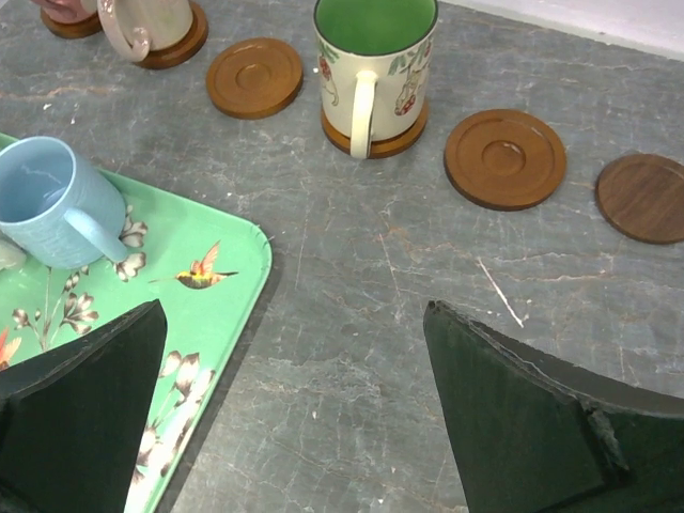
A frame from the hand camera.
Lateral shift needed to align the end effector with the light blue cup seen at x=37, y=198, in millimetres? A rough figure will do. 256 mm left, more or less.
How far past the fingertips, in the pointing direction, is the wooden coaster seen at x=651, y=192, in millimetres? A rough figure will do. 221 mm more.
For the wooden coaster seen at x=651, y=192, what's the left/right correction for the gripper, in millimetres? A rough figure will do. 316 mm right, approximately.
